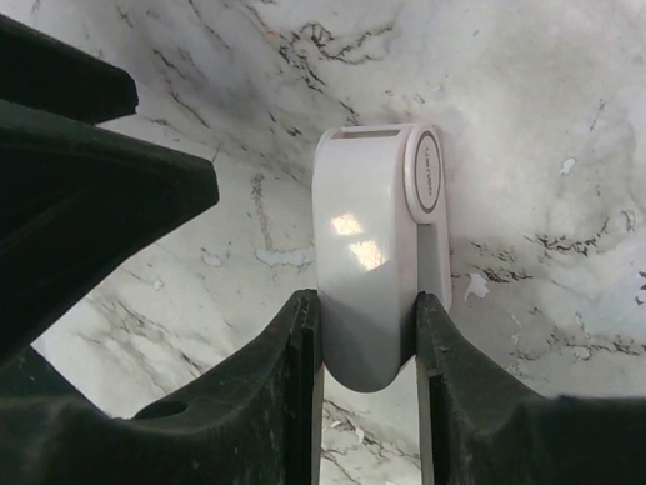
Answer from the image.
I'd like to know which is nearer the camera: pixel (535, 373) or the white stapler at (364, 244).
the white stapler at (364, 244)
Check whether the distance from the camera to pixel (337, 40) exceeds 9cm. (yes/no)
yes
Let me know whether pixel (552, 384) is farther from the camera than 9cm. (yes/no)
yes
Out of pixel (464, 360) and pixel (211, 330), which is closer in?
pixel (464, 360)
How far is pixel (457, 195) to the white stapler at (364, 244)? Give it in centimeters.
3.8cm
